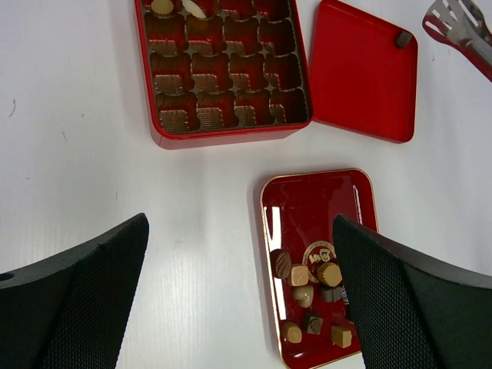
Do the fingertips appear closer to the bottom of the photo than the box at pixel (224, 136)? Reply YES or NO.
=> YES.
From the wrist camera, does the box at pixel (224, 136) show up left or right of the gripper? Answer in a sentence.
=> Aligning the TCP with the box requires a shift to the left.
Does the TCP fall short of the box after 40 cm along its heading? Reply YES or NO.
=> NO
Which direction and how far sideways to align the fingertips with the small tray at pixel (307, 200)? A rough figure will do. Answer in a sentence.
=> The horizontal offset in the image from the tool tip to the small tray is 9 cm to the right.
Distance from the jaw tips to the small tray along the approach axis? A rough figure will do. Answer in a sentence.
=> Moving straight along its axis, the tool tip reaches the level of the small tray after 16 cm.
